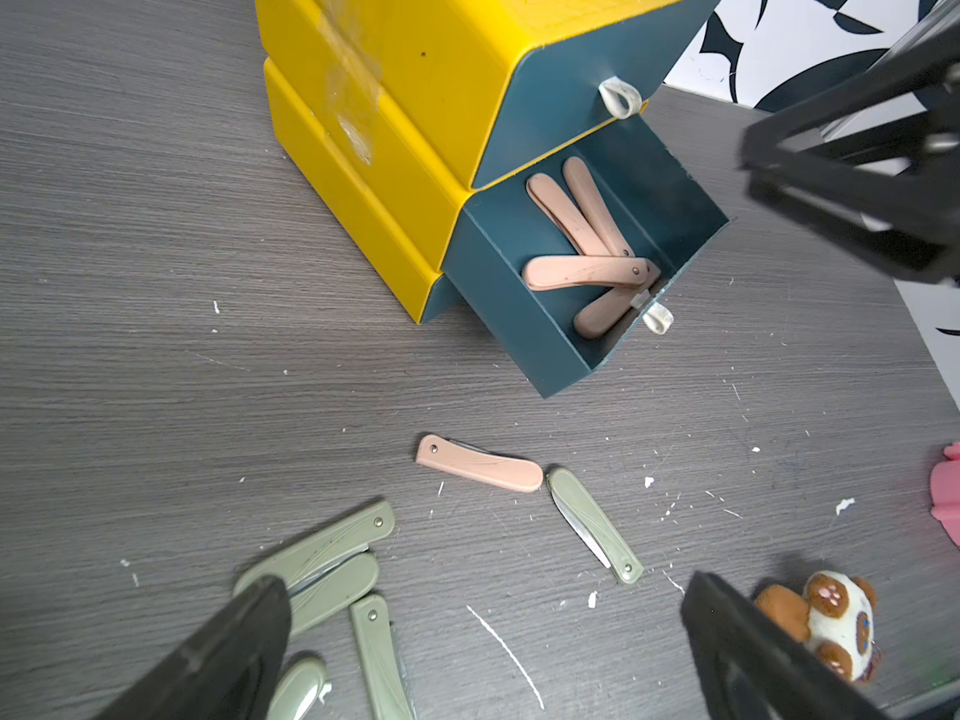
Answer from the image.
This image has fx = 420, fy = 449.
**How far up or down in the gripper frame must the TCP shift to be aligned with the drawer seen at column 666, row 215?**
Up: 0.035 m.

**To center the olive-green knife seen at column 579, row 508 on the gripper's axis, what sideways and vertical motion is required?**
Right: 0.079 m / down: 0.158 m.

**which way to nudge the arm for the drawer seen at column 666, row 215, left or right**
Right.

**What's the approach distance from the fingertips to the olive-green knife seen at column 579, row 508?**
0.185 m.

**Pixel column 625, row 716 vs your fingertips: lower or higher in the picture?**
Lower.

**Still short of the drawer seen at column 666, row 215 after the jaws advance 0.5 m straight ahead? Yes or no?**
No.

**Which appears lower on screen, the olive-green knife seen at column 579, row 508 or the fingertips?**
The fingertips.

